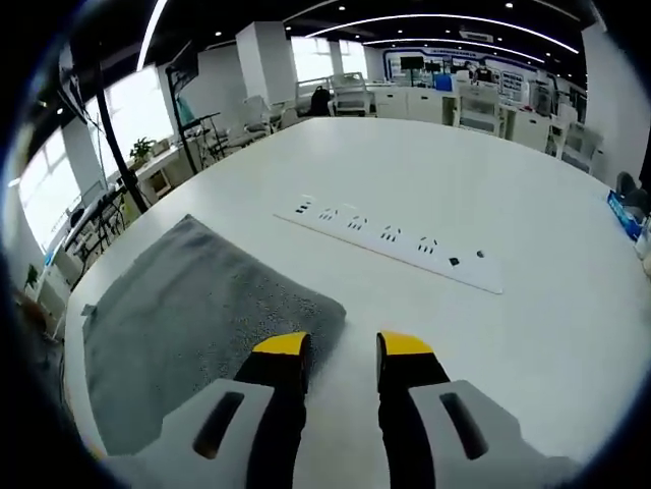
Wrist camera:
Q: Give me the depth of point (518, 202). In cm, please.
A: Somewhere near 24.6 centimeters.
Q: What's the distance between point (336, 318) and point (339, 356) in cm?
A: Best guess: 3.2 centimeters.
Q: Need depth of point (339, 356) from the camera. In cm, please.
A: Estimated at 14.3 centimeters.
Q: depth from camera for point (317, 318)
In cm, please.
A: Approximately 16.5 centimeters.
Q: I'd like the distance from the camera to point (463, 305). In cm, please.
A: About 15.5 centimeters.
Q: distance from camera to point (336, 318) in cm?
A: 16.4 centimeters from the camera.
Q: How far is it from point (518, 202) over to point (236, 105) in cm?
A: Approximately 504.2 centimeters.
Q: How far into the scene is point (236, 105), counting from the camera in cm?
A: Approximately 363.8 centimeters.
